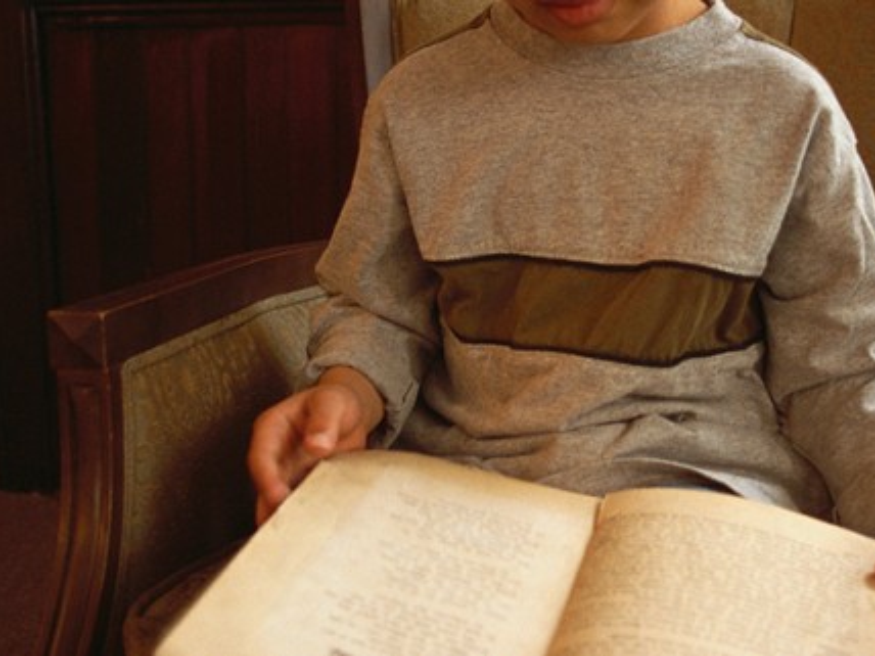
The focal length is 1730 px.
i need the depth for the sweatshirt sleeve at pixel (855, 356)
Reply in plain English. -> The sweatshirt sleeve at pixel (855, 356) lies at roughly 115.7 cm from the camera.
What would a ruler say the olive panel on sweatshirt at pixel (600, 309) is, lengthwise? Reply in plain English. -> Measured along its longest side, the olive panel on sweatshirt at pixel (600, 309) is about 21.9 cm.
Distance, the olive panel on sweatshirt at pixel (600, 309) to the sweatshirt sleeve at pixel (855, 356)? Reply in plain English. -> Between the olive panel on sweatshirt at pixel (600, 309) and the sweatshirt sleeve at pixel (855, 356), the distance is 17.5 cm.
